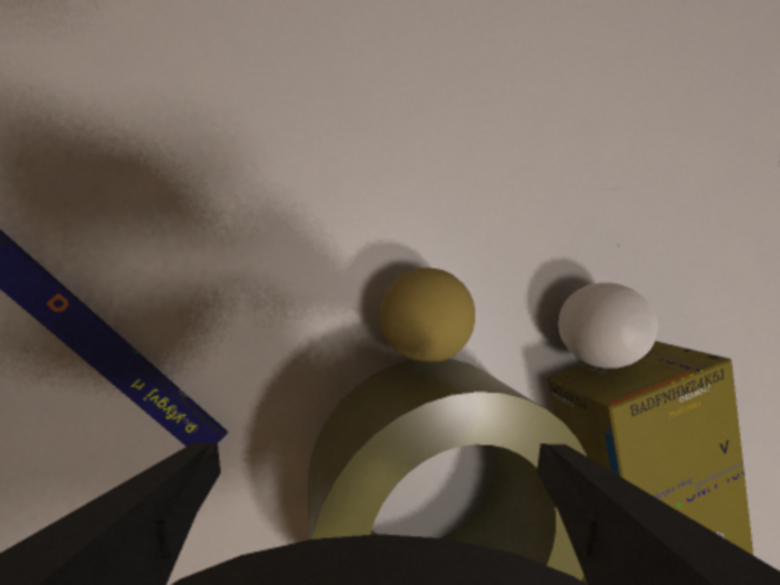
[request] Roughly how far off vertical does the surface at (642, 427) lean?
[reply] 90 deg
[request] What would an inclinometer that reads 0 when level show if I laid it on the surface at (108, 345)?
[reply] 1 deg
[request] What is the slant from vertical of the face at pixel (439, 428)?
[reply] 90 deg
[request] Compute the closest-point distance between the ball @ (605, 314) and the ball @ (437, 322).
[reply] 0.05 meters
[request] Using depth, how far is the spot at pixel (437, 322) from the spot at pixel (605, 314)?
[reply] 0.08 meters
